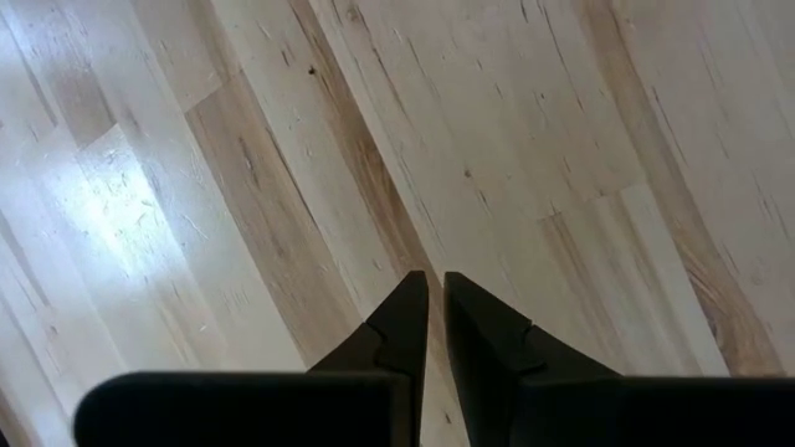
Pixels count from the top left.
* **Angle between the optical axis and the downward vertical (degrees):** 23
